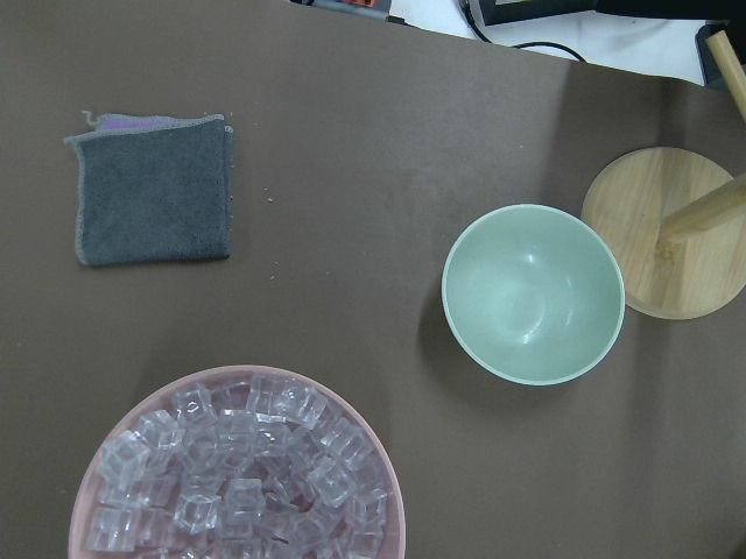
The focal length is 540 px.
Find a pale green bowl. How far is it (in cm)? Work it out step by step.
Position in the image: (534, 288)
Edges: (442, 295), (624, 295)
Span in the image = 624 − 442 = 182 px
True span ≈ 13.4 cm
Depth = focal length × true span / span in the image = 540 × 13.4 / 182 = 39.8 cm
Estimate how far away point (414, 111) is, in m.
0.482
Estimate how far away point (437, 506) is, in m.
0.416
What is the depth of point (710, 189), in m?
0.463
